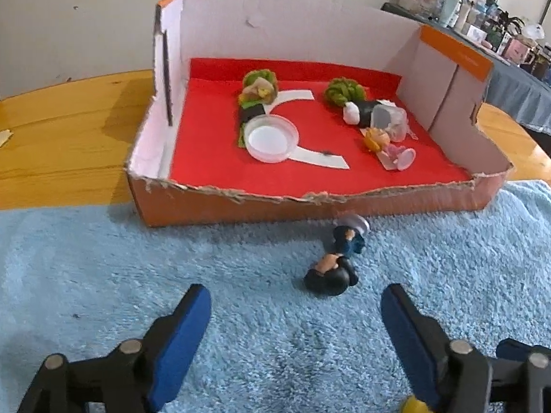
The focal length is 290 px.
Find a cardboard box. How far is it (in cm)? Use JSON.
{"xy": [206, 35], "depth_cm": 25.8}
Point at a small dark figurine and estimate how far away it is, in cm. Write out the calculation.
Position in the image: (331, 274)
Endpoints: (309, 290), (351, 262)
Apparent size = √((351 - 309)² + (290 - 262)²) = 50 px
True size ≈ 2.8 cm
Distance from the camera = focal length · true size / apparent size = 290 · 2.8 / 50 = 16.2 cm
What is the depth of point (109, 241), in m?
0.156
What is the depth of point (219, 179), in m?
0.201
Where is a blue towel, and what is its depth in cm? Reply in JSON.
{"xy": [286, 408], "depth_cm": 11.7}
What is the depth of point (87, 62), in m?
0.905
